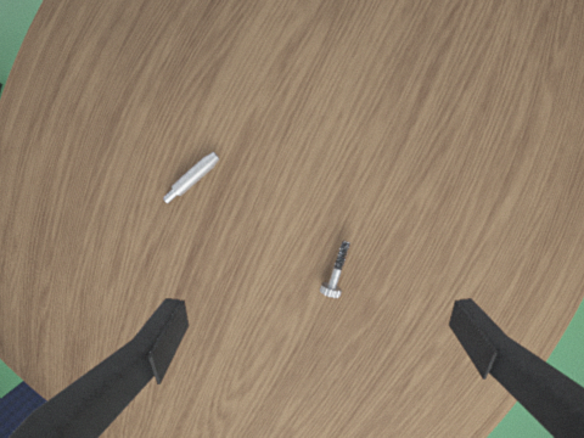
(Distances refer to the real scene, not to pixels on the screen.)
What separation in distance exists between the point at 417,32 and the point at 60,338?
39.4 cm

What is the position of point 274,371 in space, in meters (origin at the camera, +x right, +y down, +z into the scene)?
(-0.014, 0.115, 0.224)

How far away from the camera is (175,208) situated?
21.0 cm

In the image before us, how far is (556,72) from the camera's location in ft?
0.579

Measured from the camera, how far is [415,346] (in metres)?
0.214

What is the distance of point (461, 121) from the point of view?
0.190 meters

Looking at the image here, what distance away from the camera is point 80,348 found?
0.236 meters

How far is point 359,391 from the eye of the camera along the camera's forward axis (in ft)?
0.730

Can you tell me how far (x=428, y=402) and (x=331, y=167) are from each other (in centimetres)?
20.7

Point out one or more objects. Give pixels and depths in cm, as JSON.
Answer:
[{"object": "bolt", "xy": [335, 273], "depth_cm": 20.0}, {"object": "plug", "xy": [192, 177], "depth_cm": 19.8}]

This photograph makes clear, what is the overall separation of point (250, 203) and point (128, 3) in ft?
0.623

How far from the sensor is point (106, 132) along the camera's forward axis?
0.206 m

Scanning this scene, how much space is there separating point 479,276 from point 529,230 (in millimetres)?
55

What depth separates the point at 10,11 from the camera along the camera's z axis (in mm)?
950

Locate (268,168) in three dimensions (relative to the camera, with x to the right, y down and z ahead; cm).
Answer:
(-1.5, -3.2, 20.3)
